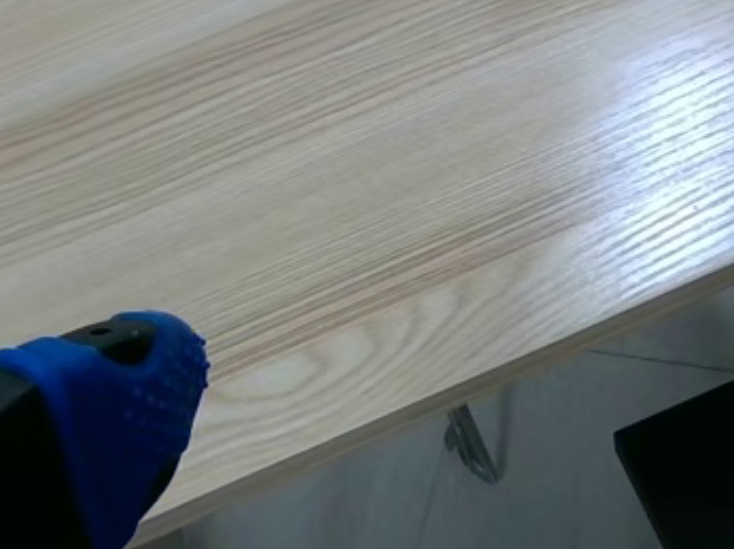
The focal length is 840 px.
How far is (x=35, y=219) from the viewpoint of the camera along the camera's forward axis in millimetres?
353

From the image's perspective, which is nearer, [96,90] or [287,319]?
[287,319]

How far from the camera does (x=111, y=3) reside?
0.410 metres

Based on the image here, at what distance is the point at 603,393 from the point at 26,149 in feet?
2.582

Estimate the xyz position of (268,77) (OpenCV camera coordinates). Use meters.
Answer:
(-0.040, -0.081, 0.357)

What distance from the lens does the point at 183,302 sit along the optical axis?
0.311m

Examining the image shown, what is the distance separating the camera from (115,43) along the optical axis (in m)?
0.395

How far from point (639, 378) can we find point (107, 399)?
97.8 cm

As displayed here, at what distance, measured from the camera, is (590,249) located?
27.5 cm

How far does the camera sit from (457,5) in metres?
0.348

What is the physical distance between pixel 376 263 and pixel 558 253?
64 millimetres

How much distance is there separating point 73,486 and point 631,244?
216 millimetres

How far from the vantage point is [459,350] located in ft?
0.886

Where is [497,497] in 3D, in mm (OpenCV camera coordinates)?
(156, 266, 975)

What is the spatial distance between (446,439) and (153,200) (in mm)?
749

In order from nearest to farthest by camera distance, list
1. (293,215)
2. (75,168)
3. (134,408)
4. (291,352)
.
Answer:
1. (134,408)
2. (291,352)
3. (293,215)
4. (75,168)

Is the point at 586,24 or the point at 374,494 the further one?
the point at 374,494

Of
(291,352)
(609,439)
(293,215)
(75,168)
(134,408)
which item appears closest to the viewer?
(134,408)

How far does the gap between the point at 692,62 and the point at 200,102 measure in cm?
19.8

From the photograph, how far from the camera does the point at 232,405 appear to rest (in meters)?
0.284

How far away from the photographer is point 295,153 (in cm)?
33.2

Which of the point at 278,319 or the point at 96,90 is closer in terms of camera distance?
the point at 278,319

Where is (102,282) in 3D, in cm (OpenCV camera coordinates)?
(-9.8, 0.4, 32.6)
